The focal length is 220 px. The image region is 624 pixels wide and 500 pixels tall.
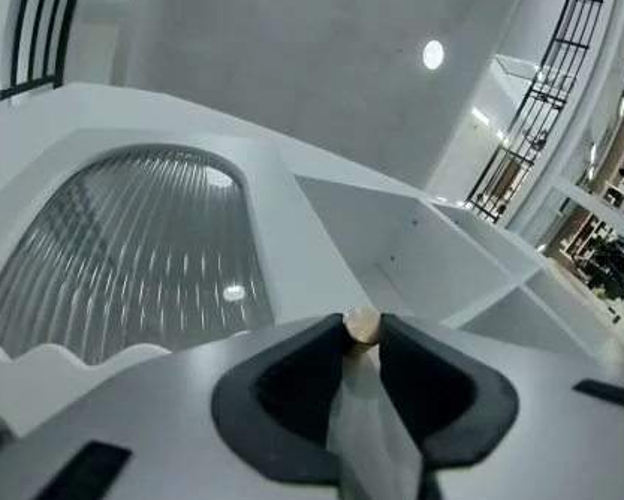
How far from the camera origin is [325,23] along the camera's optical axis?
9.404 ft

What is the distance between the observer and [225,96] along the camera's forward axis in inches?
139.77

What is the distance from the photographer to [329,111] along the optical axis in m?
4.183

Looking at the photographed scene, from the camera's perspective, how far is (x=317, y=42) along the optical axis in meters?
3.121

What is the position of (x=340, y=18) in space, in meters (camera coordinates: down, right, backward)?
(-4.148, 0.318, -2.820)

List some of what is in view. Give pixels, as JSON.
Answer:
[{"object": "small tan knob", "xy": [362, 322]}, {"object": "cabinet door", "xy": [123, 262]}]

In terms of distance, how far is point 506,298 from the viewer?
0.339 meters

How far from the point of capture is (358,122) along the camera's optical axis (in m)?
4.438

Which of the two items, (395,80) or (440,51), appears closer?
(440,51)

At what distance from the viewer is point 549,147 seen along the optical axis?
2.161 meters

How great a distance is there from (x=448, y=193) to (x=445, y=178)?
744 mm

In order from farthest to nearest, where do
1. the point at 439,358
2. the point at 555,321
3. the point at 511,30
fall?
the point at 511,30
the point at 555,321
the point at 439,358

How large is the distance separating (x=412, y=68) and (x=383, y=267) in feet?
17.182

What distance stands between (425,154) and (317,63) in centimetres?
354.8

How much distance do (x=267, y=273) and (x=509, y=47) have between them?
645.1cm

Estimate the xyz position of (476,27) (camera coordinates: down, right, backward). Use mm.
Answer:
(-4938, 3528, -2708)

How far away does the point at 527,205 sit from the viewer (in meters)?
2.811
